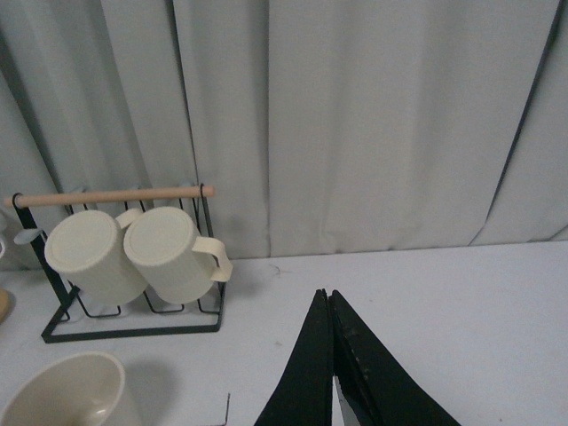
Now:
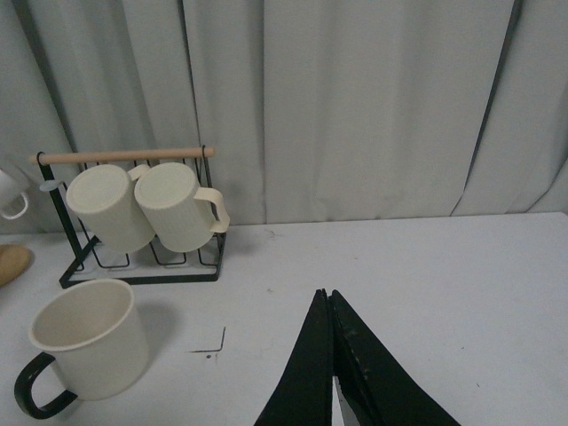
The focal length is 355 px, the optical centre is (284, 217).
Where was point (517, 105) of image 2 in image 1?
[550, 131]
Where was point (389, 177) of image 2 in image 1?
[405, 207]
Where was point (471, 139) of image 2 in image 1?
[497, 168]
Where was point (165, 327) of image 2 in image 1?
[162, 393]
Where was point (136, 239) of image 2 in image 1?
[127, 290]
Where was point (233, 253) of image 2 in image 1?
[236, 295]
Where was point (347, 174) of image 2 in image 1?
[359, 205]
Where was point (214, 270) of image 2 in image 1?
[215, 319]
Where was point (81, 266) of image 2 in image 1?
[66, 316]
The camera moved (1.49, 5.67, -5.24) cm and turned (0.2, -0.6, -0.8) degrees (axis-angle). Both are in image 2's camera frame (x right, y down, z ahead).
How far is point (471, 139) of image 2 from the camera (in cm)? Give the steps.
Match in image 1: (497, 168)
Lens distortion: small
With the camera's turn undone = (497, 168) rotated by (-0.2, 0.6, 0.8) degrees = (503, 172)
Disparity in y = 172 - 139 = 33 px
Pixels from centre = 172 - 217 = -45 px
Depth = (focal length * move down - pixels from centre * move ahead) / disparity = (355 * 5.67 - (-45) * (-5.24)) / 33 = (2012.85 - 235.8) / 33 = 1777.05 / 33 = 53.9 cm
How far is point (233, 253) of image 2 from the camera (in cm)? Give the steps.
Match in image 1: (236, 295)
Lens distortion: small
With the camera's turn undone = (236, 295) rotated by (-0.2, 0.6, 0.8) degrees = (239, 296)
Disparity in y = 296 - 253 = 43 px
Pixels from centre = 296 - 217 = 79 px
Depth = (focal length * move down - pixels from centre * move ahead) / disparity = (355 * 5.67 - 79 * (-5.24)) / 43 = (2012.85 - (-413.96)) / 43 = 2426.81 / 43 = 56.4 cm
